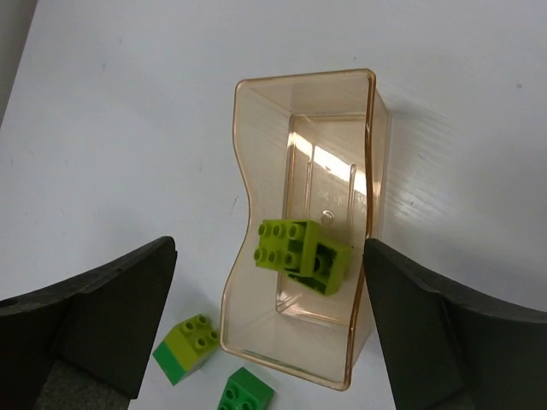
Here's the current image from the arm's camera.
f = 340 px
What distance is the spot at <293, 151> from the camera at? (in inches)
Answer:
about 9.7 in
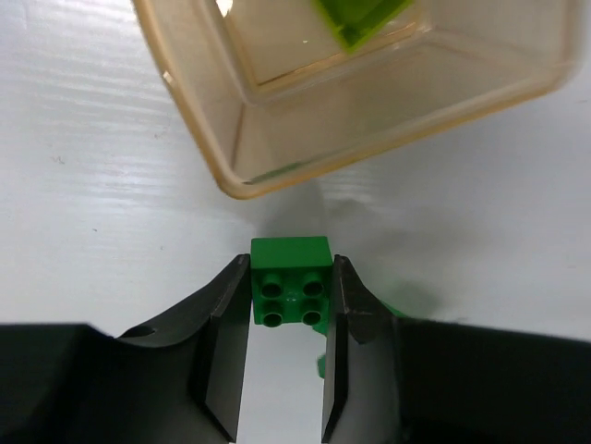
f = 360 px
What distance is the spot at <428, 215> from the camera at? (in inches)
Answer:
about 6.7 in
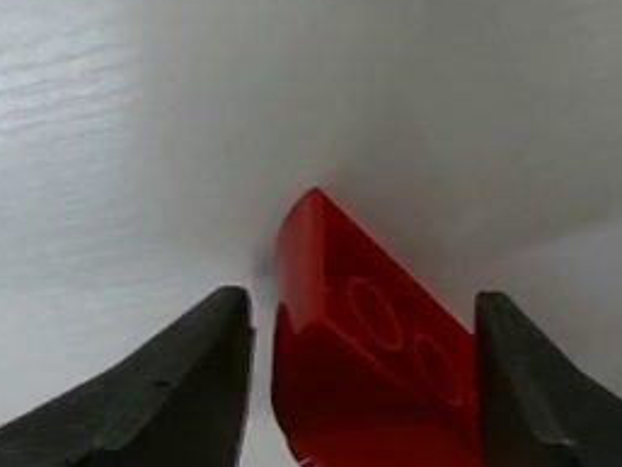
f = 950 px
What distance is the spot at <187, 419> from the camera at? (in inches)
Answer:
about 4.2 in
